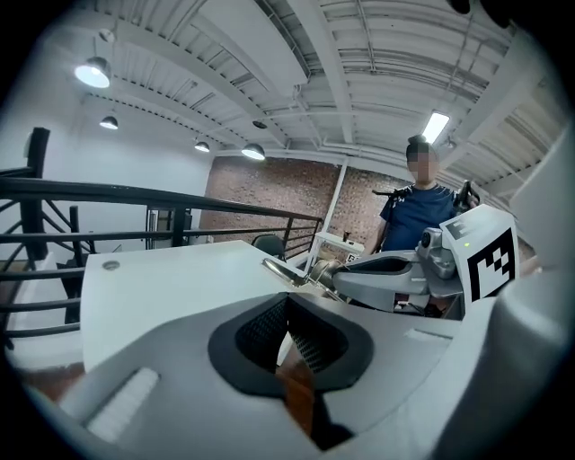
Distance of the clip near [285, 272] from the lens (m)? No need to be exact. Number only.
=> 0.18
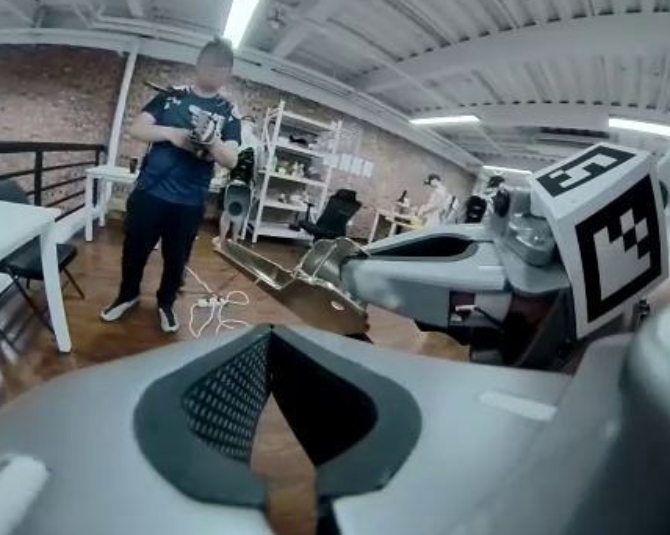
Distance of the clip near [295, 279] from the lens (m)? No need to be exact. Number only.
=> 0.16
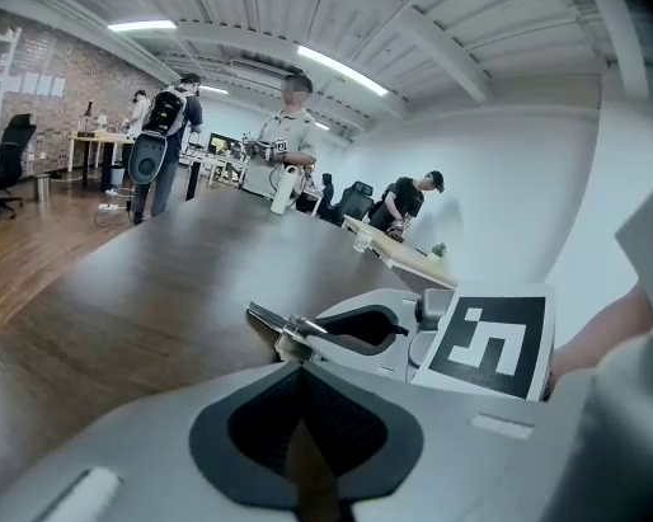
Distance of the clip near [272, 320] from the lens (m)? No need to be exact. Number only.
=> 0.23
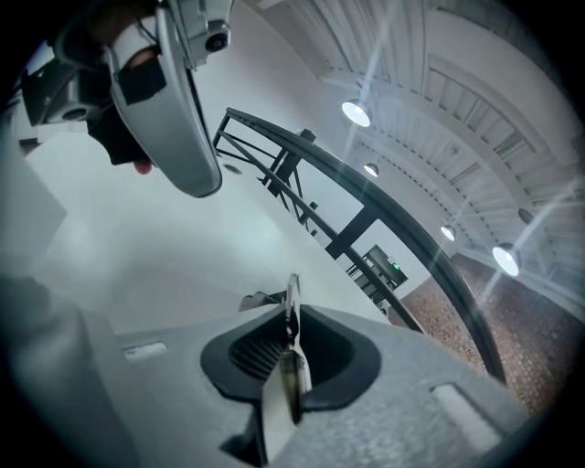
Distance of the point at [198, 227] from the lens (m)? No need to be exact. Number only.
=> 0.20
